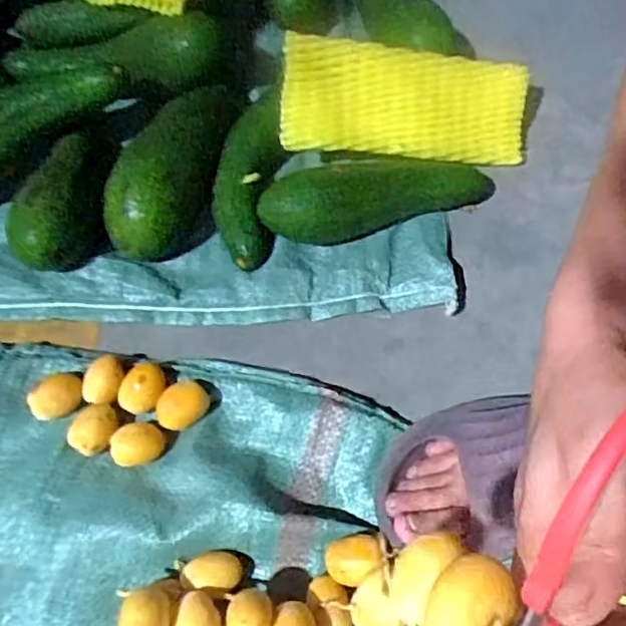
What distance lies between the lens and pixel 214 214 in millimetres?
540

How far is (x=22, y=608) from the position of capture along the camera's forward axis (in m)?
0.420

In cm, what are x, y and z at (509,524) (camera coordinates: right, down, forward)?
(12.5, 13.5, 40.8)

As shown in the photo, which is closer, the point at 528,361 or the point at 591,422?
the point at 591,422

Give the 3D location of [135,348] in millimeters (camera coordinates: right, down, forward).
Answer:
(-147, 30, 530)

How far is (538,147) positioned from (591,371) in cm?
42.2

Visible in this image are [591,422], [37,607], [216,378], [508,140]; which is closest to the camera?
[591,422]

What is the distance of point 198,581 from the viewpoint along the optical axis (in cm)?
42.2

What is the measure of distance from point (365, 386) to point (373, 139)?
21.6cm

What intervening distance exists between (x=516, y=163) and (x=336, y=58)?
19.5 centimetres

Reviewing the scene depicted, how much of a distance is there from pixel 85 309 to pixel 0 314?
7.0cm

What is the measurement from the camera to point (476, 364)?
1.704 feet

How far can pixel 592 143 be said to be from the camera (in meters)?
0.618

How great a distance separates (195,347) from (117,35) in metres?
0.289

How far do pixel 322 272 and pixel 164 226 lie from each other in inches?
5.37

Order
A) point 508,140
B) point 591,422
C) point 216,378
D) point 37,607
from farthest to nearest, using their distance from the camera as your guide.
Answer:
point 508,140
point 216,378
point 37,607
point 591,422

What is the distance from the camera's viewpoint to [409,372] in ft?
1.696

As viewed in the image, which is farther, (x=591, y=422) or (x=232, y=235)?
(x=232, y=235)

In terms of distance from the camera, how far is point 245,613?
38.9cm

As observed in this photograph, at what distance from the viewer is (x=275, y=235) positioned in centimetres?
55.0

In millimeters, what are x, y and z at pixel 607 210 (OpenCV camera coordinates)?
(131, -46, 283)

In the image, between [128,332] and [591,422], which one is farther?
[128,332]

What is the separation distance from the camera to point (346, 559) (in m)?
0.426
